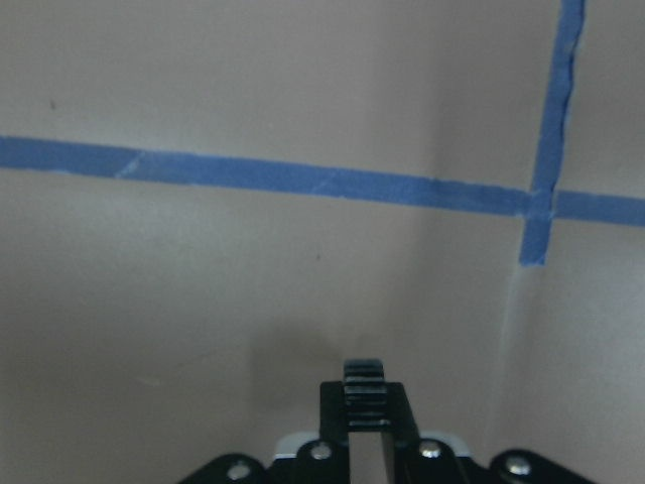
The spot at x=335, y=455: more than 5.9 centimeters from the lens or not? Reply YES or NO.
YES
How far is the spot at x=487, y=118 from where the picture was taken (cm)?
15.9
If I'm looking through this camera, how far away is the spot at x=555, y=52 (cm)?
15.8
depth of the spot at x=61, y=264
Measure in cm.
15.4
